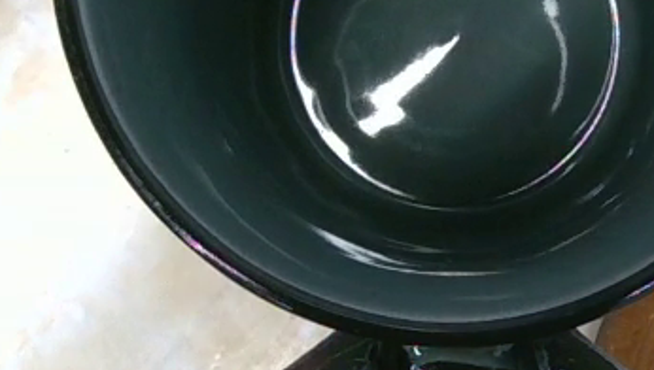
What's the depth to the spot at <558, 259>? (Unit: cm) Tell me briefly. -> Along the camera's viewing axis, the spot at <558, 259> is 11.3 cm out.
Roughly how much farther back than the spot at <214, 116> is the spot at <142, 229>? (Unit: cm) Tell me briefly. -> Relative to the spot at <214, 116>, the spot at <142, 229> is further back by 12.1 cm.
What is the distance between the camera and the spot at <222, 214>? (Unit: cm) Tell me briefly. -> The distance between the lens and the spot at <222, 214> is 10.6 cm.
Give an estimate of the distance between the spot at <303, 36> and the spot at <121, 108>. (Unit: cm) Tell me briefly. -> The distance from the spot at <303, 36> to the spot at <121, 108> is 5.7 cm.
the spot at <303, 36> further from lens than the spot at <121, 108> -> Yes
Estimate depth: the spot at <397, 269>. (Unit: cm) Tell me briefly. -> The camera is separated from the spot at <397, 269> by 12.2 cm.
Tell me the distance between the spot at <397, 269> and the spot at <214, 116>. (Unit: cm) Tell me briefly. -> As the crow flies, the spot at <397, 269> to the spot at <214, 116> is 3.5 cm.
